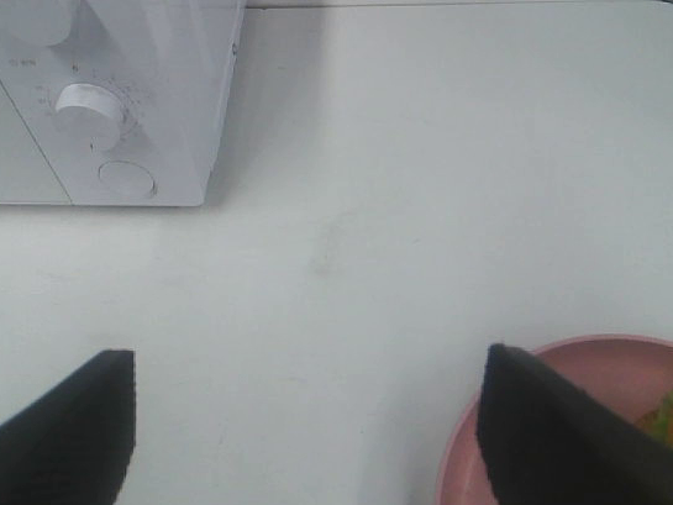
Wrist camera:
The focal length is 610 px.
### Along the tool's pointing axis, how far past the tip is the pink plate at 624,366?
(A) 0.188 metres (B) 0.543 metres (C) 0.320 metres
(A)

### Estimate how far the pink plate at 624,366 sits to the left or right of the gripper tips.
(A) 0.178 metres left (B) 0.178 metres right
(B)

